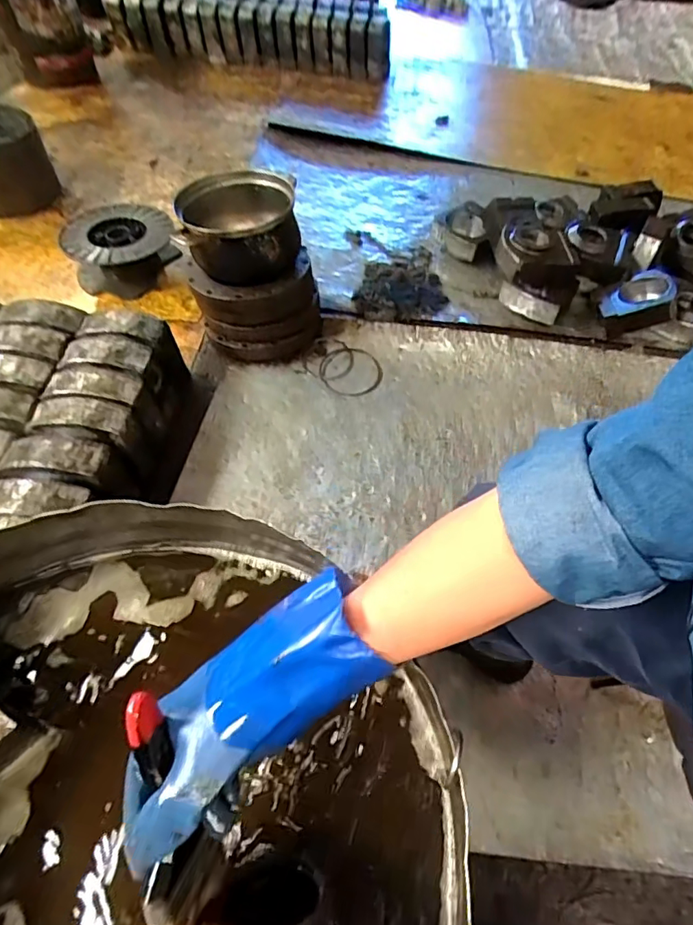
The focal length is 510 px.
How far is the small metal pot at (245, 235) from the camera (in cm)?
101.8
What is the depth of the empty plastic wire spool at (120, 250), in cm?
128.4
